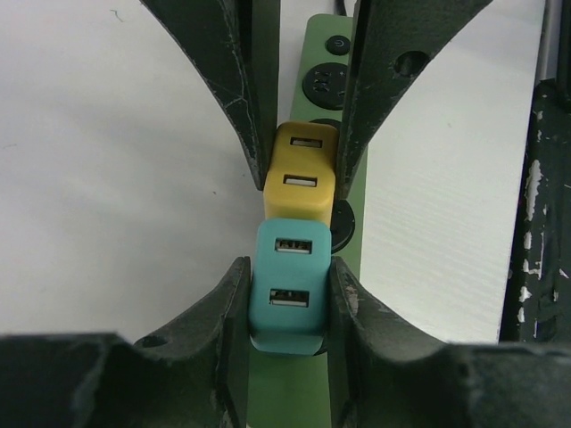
Depth reading at the spot at pixel <225, 354>? Tell me briefly.
Answer: Looks like 73 mm.
Give the depth of the spot at pixel <259, 112> relative to the camera. Tell me briefly.
Answer: I'd estimate 117 mm.
Depth reading at the spot at pixel <214, 64>? Tell me briefly.
Answer: It's about 99 mm away.
Is the spot at pixel <276, 250> more remote from the camera than the spot at pixel <563, 252>?
Answer: No
What distance separates the spot at pixel <260, 364> from the camera? Tell me briefly.
Answer: 154 mm.
nearer the camera? the teal plug at <290, 285> or the spot at pixel <567, 87>
Tell me briefly.
Answer: The teal plug at <290, 285> is the nearer one.
